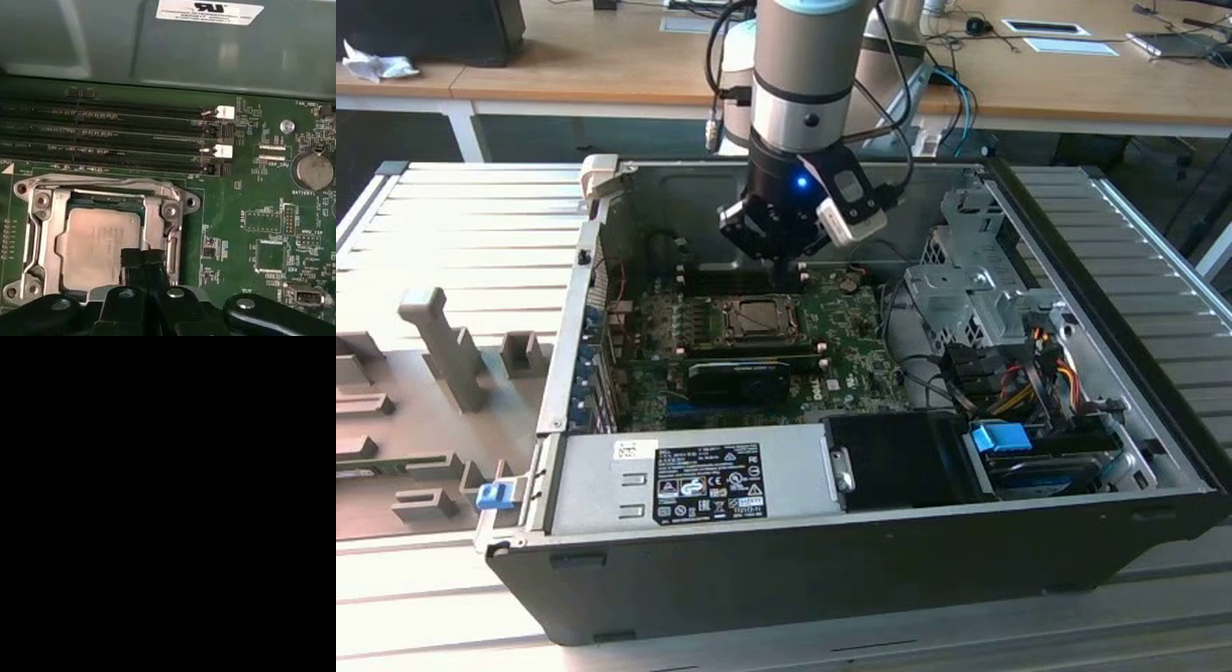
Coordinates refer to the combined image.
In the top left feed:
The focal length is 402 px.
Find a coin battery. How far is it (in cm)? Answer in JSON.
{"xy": [313, 168], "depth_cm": 21.8}
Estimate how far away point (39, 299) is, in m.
0.107
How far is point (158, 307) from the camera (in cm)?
11.0
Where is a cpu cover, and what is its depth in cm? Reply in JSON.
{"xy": [40, 233], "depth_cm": 21.5}
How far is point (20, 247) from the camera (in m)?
0.218
